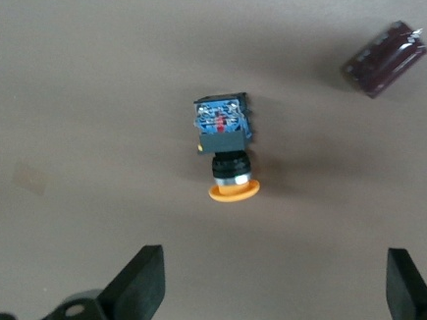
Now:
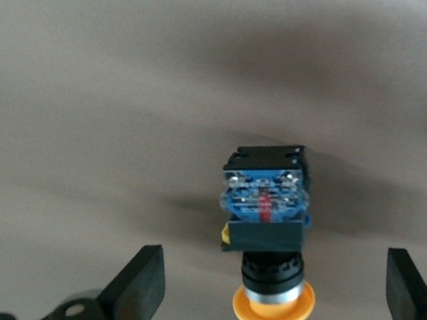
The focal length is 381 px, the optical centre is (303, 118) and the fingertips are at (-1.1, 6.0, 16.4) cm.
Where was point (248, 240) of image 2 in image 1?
[212, 145]
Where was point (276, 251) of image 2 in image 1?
[229, 151]
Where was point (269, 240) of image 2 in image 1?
[224, 143]
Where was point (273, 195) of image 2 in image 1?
[223, 116]
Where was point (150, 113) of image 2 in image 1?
[152, 79]
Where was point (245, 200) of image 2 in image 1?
[208, 121]
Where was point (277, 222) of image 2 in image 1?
[227, 132]
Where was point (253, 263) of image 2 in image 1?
[217, 161]
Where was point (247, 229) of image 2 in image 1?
[211, 138]
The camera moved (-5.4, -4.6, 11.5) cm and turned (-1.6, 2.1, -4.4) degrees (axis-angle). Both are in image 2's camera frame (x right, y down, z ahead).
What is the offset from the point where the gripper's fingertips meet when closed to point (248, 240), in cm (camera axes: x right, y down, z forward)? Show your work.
Same point in image 1: (212, 145)
Lens distortion: small
With the camera's turn undone = (212, 145) rotated by (1.6, -2.1, 4.4) degrees = (196, 127)
Disparity in y = 127 - 240 = -113 px
Pixels from centre = 127 - 118 = 9 px
Depth = (focal length · move down - pixels from centre · move ahead) / disparity = (381 · (-4.6) - 9 · 11.5) / (-113) = (-1752.6 - 103.5) / (-113) = -1856.1 / (-113) = 16.4 cm
Right of the camera = (x - centre x) · depth / focal length = (248 - 303) · 16.4 / 381 = -2.4 cm
Down from the camera = (y - centre y) · depth / focal length = (240 - 118) · 16.4 / 381 = 5.3 cm
Offset = (right, down, depth) - fingertips = (-2.4, 5.3, 16.4) - (-1.1, 6.0, 16.4) = (-1.3, -0.7, 0.0) cm
Between the fingers? yes
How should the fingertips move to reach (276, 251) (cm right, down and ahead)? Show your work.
Same point in image 1: (229, 151)
Lens distortion: small
With the camera's turn undone = (229, 151) rotated by (1.6, -2.1, 4.4) degrees = (213, 134)
Disparity in y = 134 - 251 = -117 px
Pixels from centre = 134 - 118 = 16 px
Depth = (focal length · move down - pixels from centre · move ahead) / disparity = (381 · (-4.6) - 16 · 11.5) / (-117) = (-1752.6 - 184) / (-117) = -1936.6 / (-117) = 16.6 cm
Right of the camera = (x - centre x) · depth / focal length = (276 - 303) · 16.6 / 381 = -1.2 cm
Down from the camera = (y - centre y) · depth / focal length = (251 - 118) · 16.6 / 381 = 5.8 cm
Offset = (right, down, depth) - fingertips = (-1.2, 5.8, 16.6) - (-1.1, 6.0, 16.4) = (-0.1, -0.2, 0.2) cm
Between the fingers? yes
